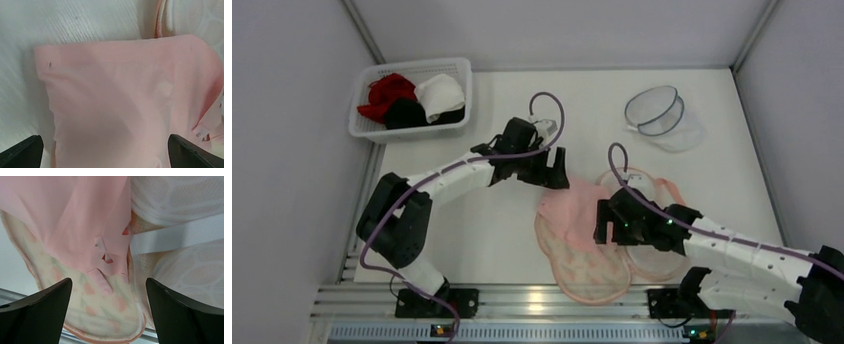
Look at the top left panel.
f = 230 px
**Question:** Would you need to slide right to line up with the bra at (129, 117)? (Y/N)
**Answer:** Y

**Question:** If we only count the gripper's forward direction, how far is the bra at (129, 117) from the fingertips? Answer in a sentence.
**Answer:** Ignoring sideways offset, the bra at (129, 117) is ahead of the fingertips along the gripper's axis by 3.4 centimeters.

